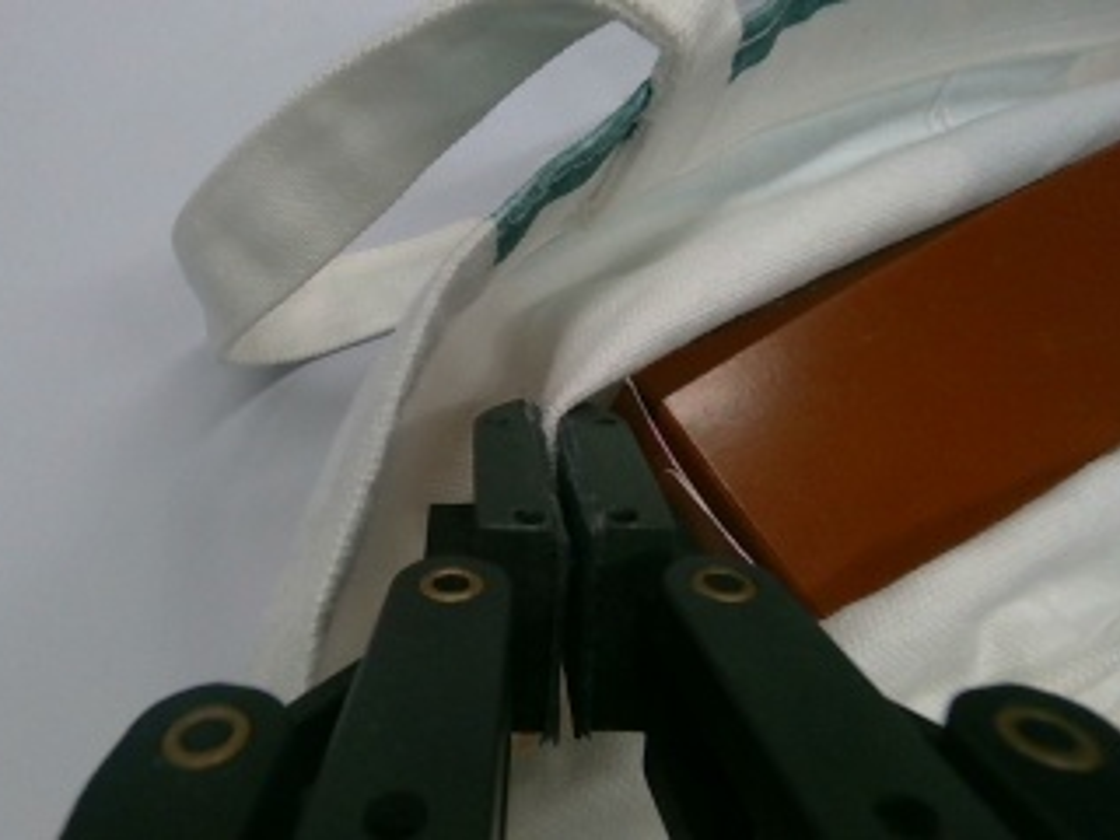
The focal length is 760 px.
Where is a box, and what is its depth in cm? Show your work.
Position in the image: (953, 390)
Opposite edges: (918, 239), (1043, 489)
Size in the image = sqrt((1043 - 918)^2 + (489 - 239)^2) = 280 px
True size ≈ 4.2 cm
Distance = focal length * true size / size in the image = 760 * 4.2 / 280 = 11.4 cm
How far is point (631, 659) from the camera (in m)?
0.08
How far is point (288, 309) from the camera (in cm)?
17.8
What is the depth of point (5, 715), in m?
0.13
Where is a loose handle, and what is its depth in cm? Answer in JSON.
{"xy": [393, 145], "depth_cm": 11.4}
